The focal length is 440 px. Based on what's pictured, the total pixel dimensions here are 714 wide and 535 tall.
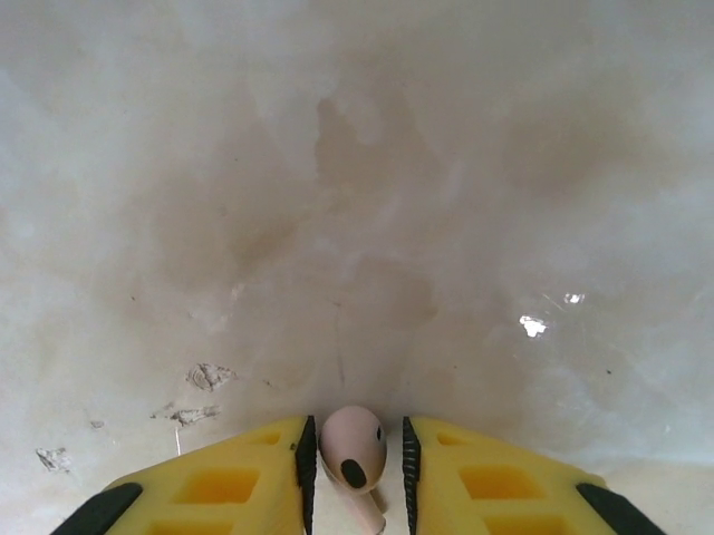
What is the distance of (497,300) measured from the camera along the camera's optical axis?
0.083 meters

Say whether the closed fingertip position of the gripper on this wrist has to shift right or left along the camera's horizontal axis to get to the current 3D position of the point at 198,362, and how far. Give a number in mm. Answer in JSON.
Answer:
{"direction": "left", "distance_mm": 34}

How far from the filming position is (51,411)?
100 millimetres

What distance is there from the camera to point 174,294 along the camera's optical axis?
3.52 inches

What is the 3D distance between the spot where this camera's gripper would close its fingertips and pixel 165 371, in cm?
4.4

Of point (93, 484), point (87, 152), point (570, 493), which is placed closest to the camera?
point (570, 493)

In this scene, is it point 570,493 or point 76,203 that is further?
point 76,203

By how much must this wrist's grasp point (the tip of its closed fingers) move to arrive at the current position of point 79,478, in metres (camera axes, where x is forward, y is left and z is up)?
(0.011, 0.067, -0.014)

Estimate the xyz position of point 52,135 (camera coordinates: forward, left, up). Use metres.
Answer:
(0.084, 0.059, 0.026)

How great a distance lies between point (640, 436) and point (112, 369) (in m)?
0.112

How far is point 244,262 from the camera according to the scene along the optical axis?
8.6cm

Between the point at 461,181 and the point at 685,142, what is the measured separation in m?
0.038

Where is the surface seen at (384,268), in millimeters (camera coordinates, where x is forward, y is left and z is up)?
(84, -5, 1)

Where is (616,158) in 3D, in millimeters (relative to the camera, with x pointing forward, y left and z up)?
(75, -45, 20)

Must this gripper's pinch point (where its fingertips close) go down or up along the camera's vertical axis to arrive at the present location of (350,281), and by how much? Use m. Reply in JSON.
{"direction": "up", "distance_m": 0.034}

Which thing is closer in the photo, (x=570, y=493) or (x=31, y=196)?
(x=570, y=493)

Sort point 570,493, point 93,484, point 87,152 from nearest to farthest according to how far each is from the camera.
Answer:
1. point 570,493
2. point 87,152
3. point 93,484

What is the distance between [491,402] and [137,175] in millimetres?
83

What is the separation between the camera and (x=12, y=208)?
0.088 m

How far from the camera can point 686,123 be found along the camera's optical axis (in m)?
0.072

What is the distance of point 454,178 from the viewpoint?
7.8cm

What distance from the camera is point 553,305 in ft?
0.270

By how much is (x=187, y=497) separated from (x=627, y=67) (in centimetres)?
9.7

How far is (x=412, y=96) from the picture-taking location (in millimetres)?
76

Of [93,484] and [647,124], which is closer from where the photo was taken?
[647,124]

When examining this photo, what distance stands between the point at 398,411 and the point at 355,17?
0.075m
